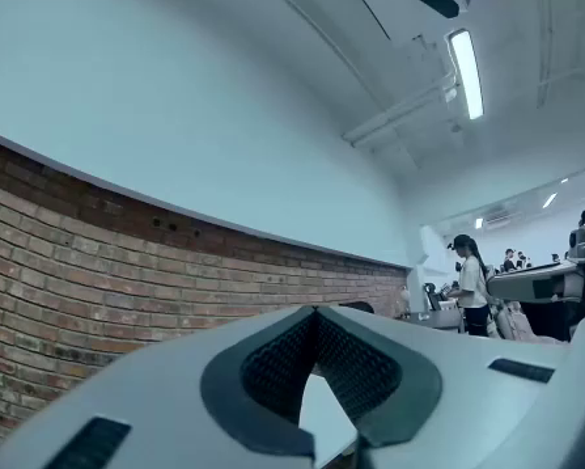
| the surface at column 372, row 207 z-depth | 226.6 centimeters |
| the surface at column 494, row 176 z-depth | 218.3 centimeters |
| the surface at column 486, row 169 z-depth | 228.1 centimeters |
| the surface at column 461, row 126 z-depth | 195.7 centimeters |
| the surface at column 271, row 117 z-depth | 134.4 centimeters |
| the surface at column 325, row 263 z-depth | 163.2 centimeters |
